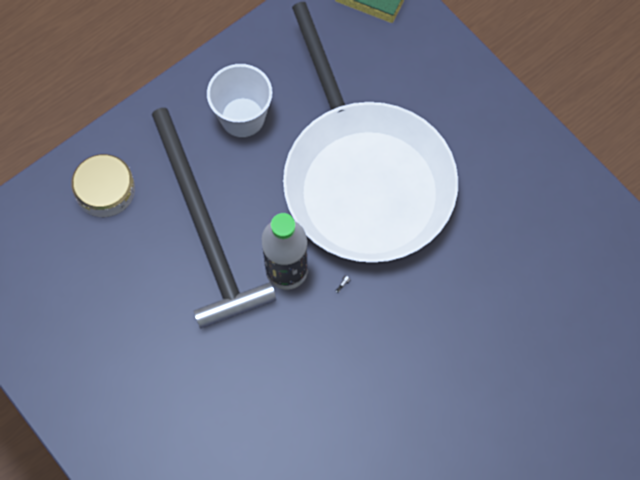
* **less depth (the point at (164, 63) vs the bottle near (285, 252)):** bottle near (285, 252)
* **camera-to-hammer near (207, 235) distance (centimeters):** 174
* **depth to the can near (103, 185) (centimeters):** 176
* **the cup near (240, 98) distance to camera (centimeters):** 184
